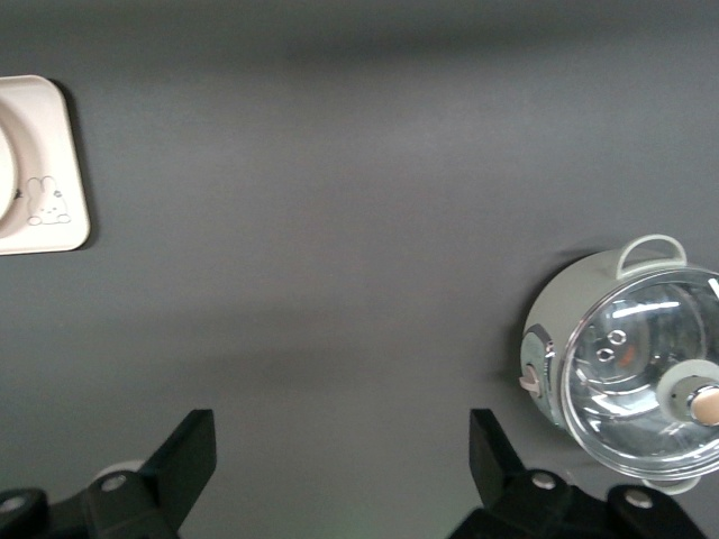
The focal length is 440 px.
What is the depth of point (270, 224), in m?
0.57
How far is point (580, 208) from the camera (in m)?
0.56
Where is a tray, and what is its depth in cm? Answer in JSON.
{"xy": [51, 168], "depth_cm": 56.5}
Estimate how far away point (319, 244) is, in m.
0.58
